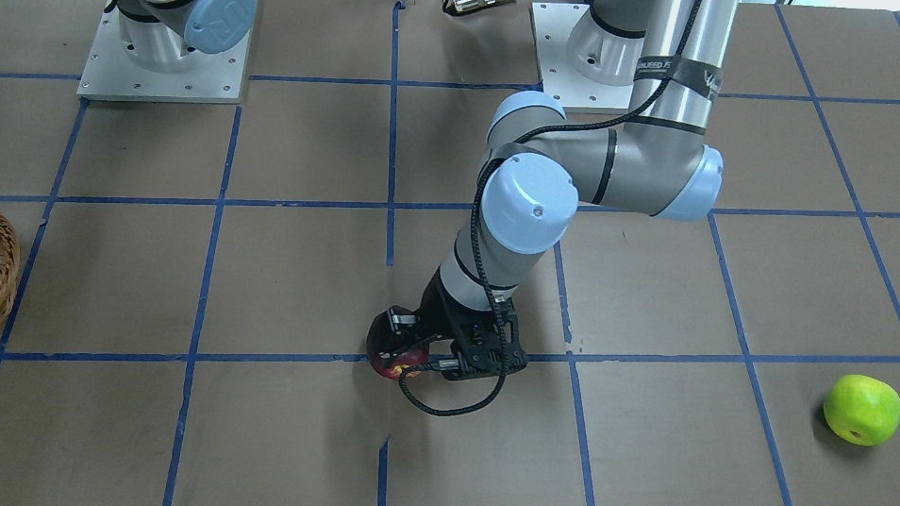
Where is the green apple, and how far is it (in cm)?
(863, 410), 77.4 cm
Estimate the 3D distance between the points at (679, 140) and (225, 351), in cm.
59.7
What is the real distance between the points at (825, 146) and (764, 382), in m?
0.446
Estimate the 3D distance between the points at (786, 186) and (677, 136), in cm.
53.5
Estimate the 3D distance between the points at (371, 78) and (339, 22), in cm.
14.7
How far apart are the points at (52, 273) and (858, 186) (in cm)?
120.1
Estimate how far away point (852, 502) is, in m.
0.791
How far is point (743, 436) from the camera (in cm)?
82.5
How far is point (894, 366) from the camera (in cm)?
87.6
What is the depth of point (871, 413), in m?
0.771
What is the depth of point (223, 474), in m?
0.772
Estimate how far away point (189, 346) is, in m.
0.849
